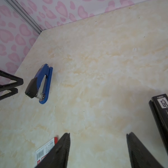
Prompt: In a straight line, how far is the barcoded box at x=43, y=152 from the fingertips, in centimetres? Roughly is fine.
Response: About 24 centimetres straight-line.

